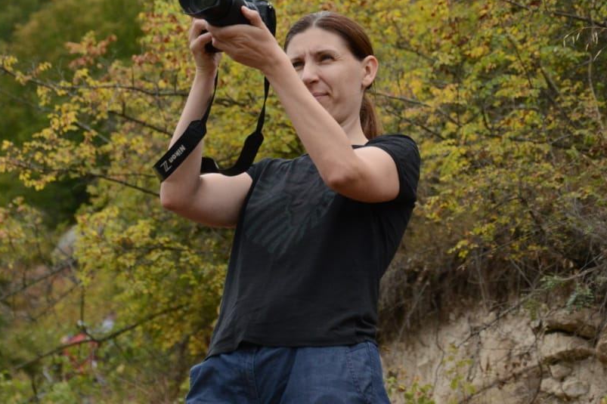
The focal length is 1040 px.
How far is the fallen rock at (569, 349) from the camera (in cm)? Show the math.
Edge pixels: (538, 349), (592, 345)
Real size ≈ 34.2 cm
Size in the image = √((592 − 538)² + (349 − 345)²) = 54 px
Depth = focal length × real size / size in the image = 1040 × 34.2 / 54 = 658.7 cm
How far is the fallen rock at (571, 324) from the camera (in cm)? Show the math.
Edge pixels: (544, 319), (599, 328)
Real size ≈ 34.9 cm
Size in the image = √((599 − 544)² + (328 − 319)²) = 56 px
Depth = focal length × real size / size in the image = 1040 × 34.9 / 56 = 648.1 cm
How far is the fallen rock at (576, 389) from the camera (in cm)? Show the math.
Edge pixels: (561, 387), (589, 387)
Real size ≈ 17.3 cm
Size in the image = 589 − 561 = 28 px
Depth = focal length × real size / size in the image = 1040 × 17.3 / 28 = 642.6 cm
